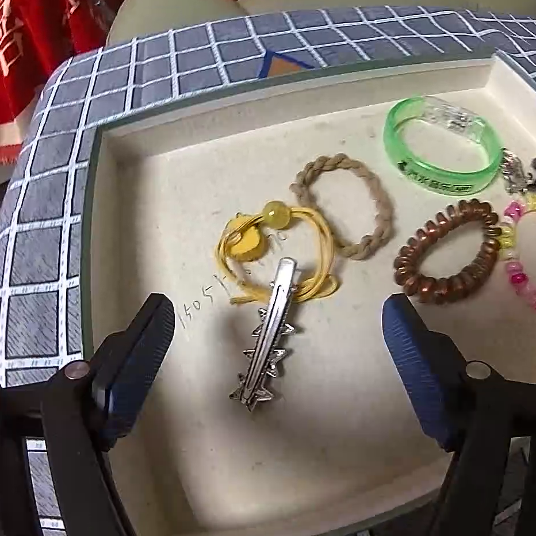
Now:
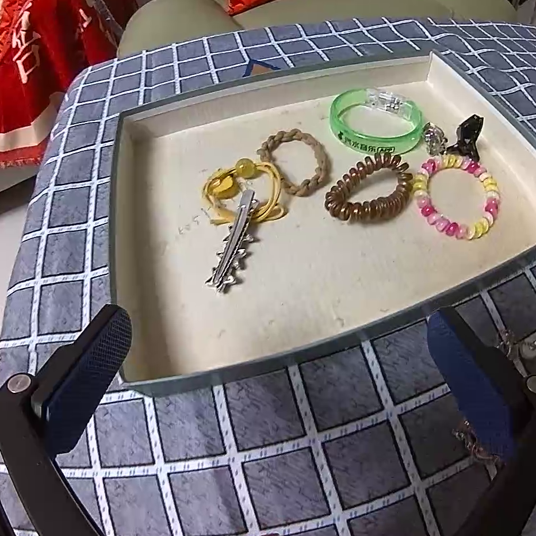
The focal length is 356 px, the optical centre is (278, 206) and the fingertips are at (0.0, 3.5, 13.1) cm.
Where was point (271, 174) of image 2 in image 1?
[316, 227]
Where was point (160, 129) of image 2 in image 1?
[154, 145]
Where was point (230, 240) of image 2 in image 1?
[264, 334]
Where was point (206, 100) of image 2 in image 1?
[216, 108]
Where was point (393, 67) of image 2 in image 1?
[451, 70]
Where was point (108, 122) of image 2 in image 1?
[86, 133]
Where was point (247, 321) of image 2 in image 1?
[293, 451]
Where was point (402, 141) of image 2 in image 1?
[480, 178]
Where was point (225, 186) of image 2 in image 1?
[249, 243]
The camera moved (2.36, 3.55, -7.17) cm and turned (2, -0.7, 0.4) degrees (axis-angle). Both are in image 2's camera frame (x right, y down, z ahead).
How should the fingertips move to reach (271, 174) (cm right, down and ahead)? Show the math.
Match in image 1: (316, 227)
Lens distortion: small
Without the rotation = (316, 227) rotated by (-2, 0.7, -0.4) degrees = (321, 239)
Disparity in y = 239 - 174 = 65 px
Pixels from centre = 239 - 206 = 33 px
Depth = (focal length * move down - pixels from centre * move ahead) / disparity = (356 * 3.55 - 33 * (-7.17)) / 65 = (1263.8 - (-236.61)) / 65 = 1500.41 / 65 = 23.1 cm
Right of the camera = (x - centre x) * depth / focal length = (271 - 278) * 23.1 / 356 = -0.5 cm
Down from the camera = (y - centre y) * depth / focal length = (174 - 206) * 23.1 / 356 = -2.1 cm
Offset = (right, down, depth) - fingertips = (-0.5, -2.1, 23.1) - (0.0, 3.5, 13.1) = (-0.5, -5.6, 10.0) cm
Would closing now pinch that exact spot? no
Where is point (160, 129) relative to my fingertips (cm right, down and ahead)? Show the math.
Match in image 1: (154, 145)
Lens distortion: too large to triangulate
Estimated depth: about 27.7 cm
Right of the camera: about -9.7 cm
Down from the camera: about -6.3 cm
Offset = (right, down, depth) - fingertips = (-9.7, -6.3, 27.7) - (0.0, 3.5, 13.1) = (-9.7, -9.8, 14.6) cm
Would closing now pinch that exact spot? no
